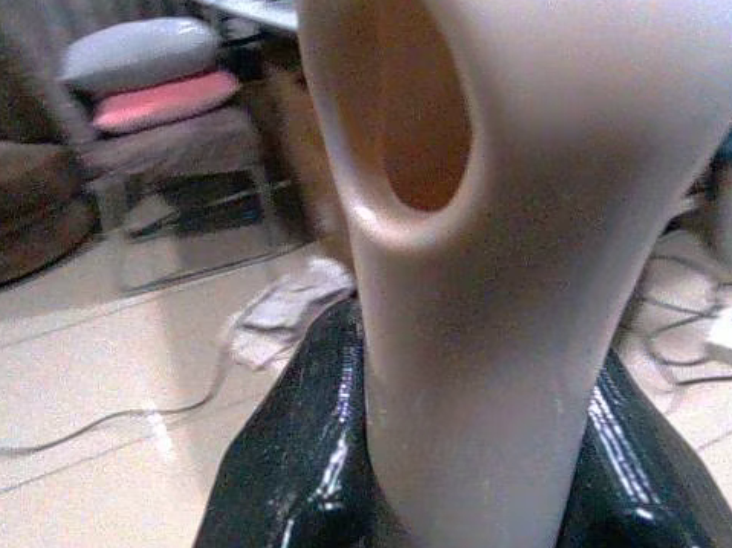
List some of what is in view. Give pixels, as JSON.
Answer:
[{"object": "broom handle", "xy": [526, 130]}]

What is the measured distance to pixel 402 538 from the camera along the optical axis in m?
0.063

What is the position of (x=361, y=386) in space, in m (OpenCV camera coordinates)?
(0.000, 0.012, 0.067)

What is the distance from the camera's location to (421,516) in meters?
0.060

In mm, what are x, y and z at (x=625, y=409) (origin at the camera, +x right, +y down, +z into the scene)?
(28, 15, 67)

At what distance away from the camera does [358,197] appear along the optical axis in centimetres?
6.2

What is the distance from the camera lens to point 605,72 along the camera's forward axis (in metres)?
0.046

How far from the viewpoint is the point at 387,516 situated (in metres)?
0.063

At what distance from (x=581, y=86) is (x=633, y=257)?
0.019m

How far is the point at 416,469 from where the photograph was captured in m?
0.058

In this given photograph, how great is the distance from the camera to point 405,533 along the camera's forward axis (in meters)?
0.062

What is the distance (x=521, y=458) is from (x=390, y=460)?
0.012 m

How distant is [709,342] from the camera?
112.4cm
